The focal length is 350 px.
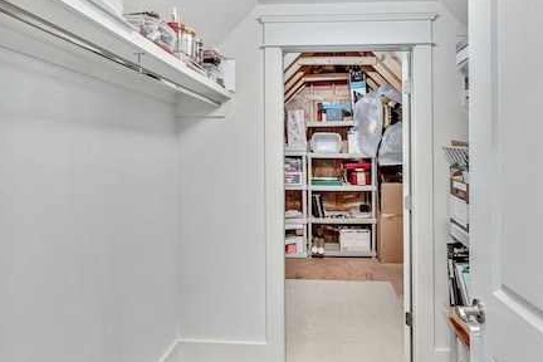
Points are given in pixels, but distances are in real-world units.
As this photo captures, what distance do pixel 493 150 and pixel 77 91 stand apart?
1279 millimetres

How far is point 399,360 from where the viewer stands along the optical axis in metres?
2.11

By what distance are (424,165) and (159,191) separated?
4.64 feet

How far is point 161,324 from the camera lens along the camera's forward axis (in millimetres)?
1894

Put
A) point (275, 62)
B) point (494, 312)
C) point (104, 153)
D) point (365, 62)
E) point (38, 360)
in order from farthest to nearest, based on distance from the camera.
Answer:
1. point (365, 62)
2. point (275, 62)
3. point (104, 153)
4. point (38, 360)
5. point (494, 312)

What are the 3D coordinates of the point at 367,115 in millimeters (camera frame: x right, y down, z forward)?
(1117, -761, 3909)

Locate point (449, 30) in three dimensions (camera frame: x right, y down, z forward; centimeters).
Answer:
(98, -82, 180)

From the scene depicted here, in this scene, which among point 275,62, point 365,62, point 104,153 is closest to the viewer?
point 104,153

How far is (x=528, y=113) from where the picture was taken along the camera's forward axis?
666 millimetres

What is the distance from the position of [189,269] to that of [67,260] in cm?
94

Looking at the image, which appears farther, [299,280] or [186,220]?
[299,280]

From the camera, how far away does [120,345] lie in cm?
151

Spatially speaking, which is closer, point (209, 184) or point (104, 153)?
point (104, 153)

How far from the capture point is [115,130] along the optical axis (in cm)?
144

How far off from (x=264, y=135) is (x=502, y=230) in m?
1.40

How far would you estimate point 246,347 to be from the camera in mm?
2027

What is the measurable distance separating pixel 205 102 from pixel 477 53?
1.37m

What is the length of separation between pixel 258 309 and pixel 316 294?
1.24 m

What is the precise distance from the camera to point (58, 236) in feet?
3.82

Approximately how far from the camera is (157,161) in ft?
6.01

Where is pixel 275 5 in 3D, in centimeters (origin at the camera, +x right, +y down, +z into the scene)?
(3, -98, 193)

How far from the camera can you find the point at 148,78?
1.39 meters

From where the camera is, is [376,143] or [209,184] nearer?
[209,184]
